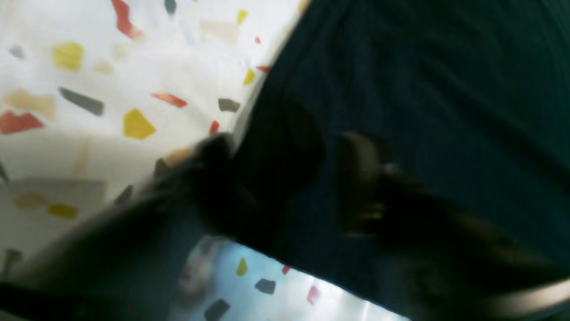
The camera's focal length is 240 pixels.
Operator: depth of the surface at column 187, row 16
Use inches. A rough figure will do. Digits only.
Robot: 4
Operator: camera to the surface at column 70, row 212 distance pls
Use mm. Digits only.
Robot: 90
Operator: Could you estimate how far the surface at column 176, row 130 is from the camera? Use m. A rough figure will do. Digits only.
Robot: 0.10
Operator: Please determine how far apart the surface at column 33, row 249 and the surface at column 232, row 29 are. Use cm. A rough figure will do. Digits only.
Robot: 12
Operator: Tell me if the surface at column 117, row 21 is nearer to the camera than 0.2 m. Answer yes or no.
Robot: yes
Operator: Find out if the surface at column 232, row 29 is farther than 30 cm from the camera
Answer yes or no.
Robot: no
